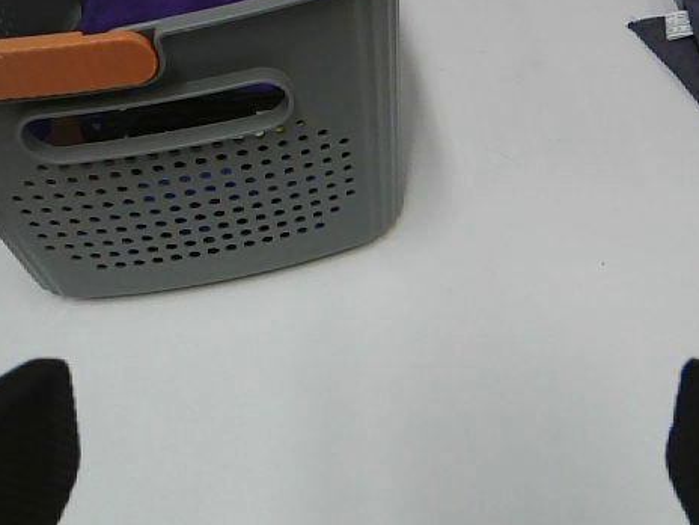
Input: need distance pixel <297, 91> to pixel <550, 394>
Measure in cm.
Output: 18.8cm
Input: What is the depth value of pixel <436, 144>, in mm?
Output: 467mm
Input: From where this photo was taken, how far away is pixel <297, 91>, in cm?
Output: 31.0cm
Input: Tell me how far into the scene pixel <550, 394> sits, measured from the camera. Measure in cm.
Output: 36.2cm
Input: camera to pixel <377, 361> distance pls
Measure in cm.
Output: 38.3cm
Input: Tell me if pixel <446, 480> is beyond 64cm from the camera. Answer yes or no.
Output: No
